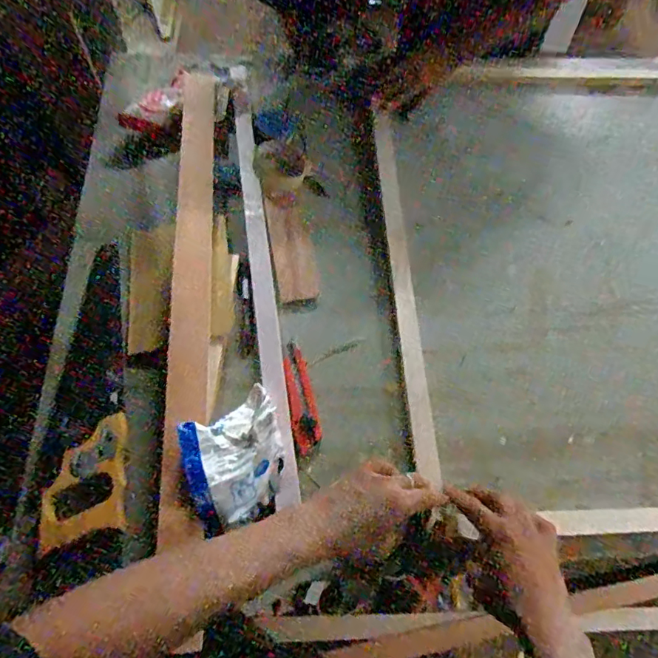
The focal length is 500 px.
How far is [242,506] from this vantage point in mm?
535

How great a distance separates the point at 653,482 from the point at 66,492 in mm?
683

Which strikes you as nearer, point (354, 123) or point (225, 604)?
point (225, 604)

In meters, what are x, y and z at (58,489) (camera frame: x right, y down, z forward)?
(-0.294, 0.174, 0.538)

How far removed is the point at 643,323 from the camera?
28.07 inches

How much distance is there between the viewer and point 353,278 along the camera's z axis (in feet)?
2.370

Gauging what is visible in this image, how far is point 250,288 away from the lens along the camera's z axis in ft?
2.250

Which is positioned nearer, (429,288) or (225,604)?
(225,604)

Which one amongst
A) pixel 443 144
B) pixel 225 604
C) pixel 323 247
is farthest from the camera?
pixel 443 144

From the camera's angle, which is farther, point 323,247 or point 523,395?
point 323,247

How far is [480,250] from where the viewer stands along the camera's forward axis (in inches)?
29.84

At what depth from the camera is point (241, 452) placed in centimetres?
55.4

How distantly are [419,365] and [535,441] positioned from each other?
0.172 metres

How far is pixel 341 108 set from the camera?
82.9cm

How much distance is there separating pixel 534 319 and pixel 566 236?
16.8 cm

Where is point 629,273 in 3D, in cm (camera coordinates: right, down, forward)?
(45.5, -8.5, 75.1)

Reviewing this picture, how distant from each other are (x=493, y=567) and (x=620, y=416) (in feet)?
0.985

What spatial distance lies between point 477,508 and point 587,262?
0.439 meters

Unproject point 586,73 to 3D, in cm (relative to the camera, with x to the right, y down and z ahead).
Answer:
(49.3, -48.9, 94.8)

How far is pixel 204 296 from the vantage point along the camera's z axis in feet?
2.138

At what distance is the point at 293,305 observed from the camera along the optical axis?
2.231ft

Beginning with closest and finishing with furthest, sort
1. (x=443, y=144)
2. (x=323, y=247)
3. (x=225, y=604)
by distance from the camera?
(x=225, y=604)
(x=323, y=247)
(x=443, y=144)

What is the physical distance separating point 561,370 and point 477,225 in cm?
25.7
